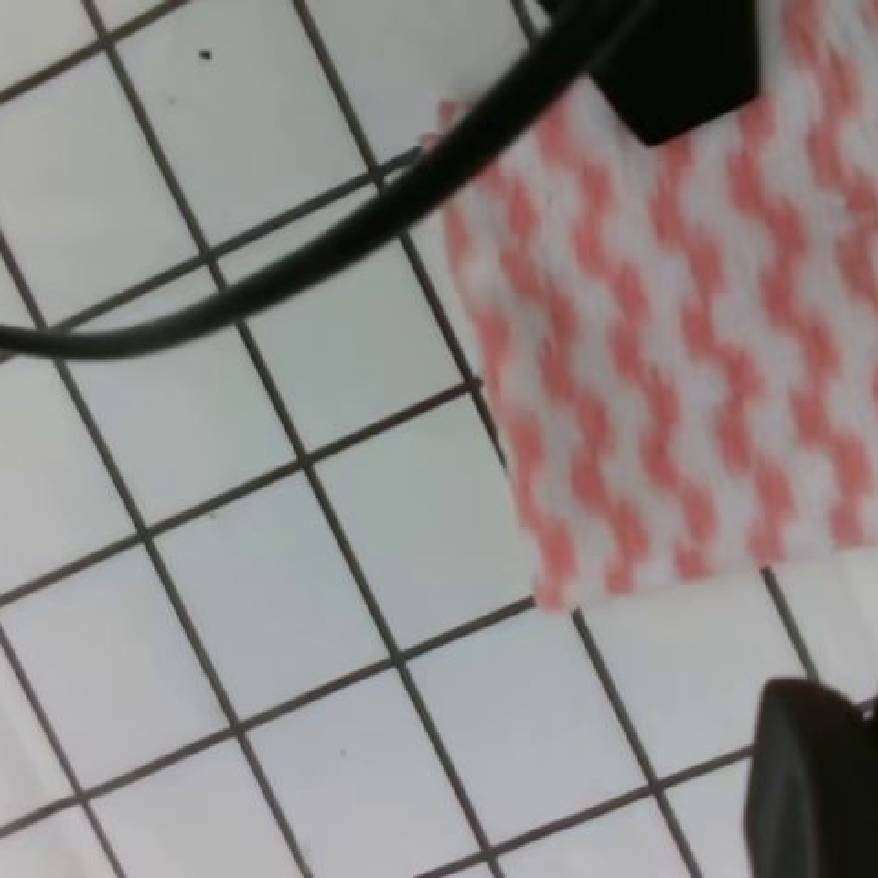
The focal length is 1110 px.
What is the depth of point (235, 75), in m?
0.236
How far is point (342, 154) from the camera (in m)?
0.237
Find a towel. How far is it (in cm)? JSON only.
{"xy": [725, 330], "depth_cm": 23.1}
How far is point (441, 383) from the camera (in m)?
0.243
